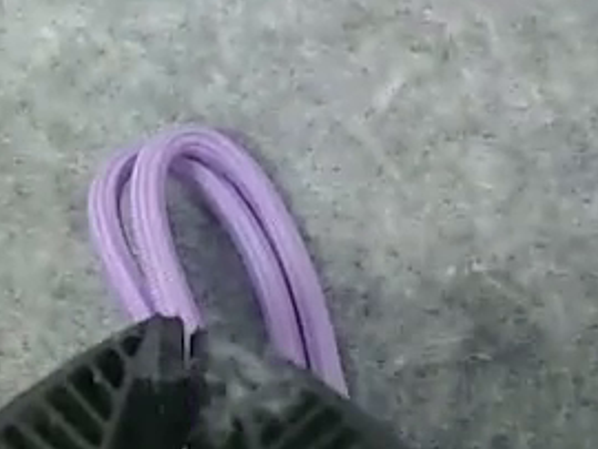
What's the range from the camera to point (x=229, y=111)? 178 millimetres
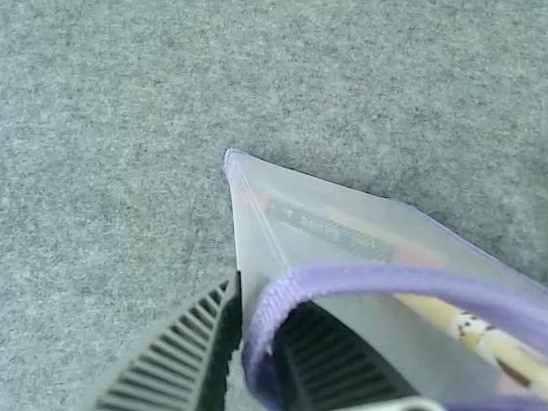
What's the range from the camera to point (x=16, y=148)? 318 millimetres
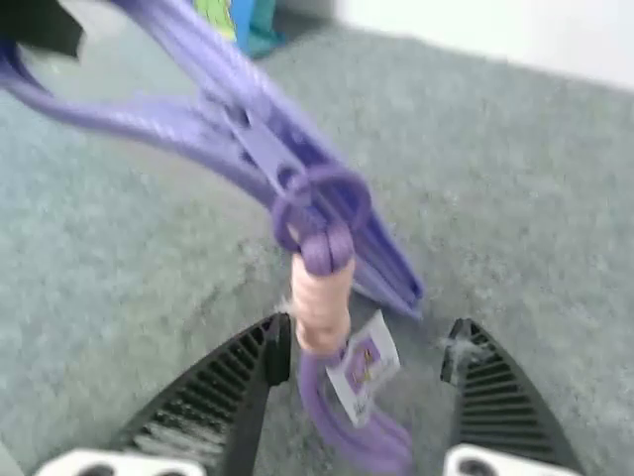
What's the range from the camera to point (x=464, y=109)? 398 millimetres
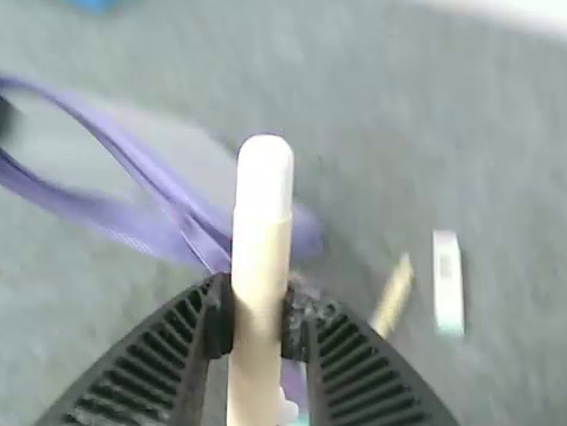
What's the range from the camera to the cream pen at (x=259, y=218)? 118 millimetres
